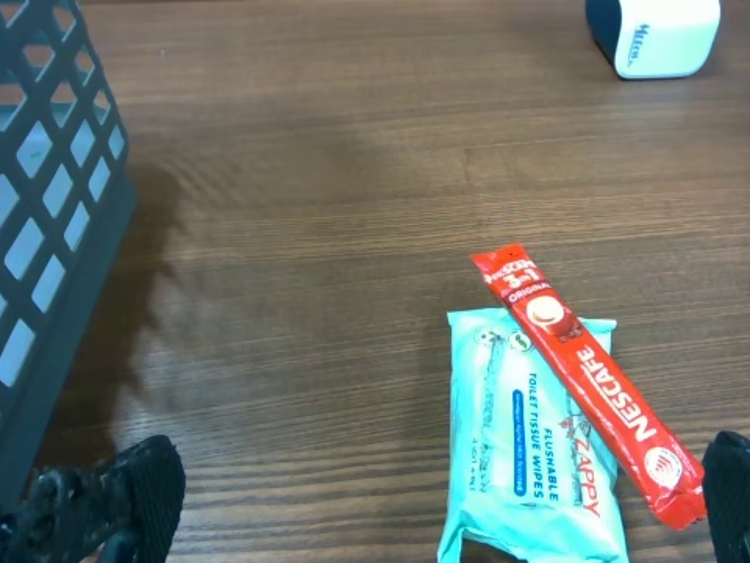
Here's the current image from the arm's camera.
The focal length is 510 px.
- 3D dist the red stick packet at (664, 469) to the mint wipes packet at (532, 502): 0.06 m
- the red stick packet at (664, 469) overall length: 0.15 m
- the mint wipes packet at (532, 502) depth: 0.19 m
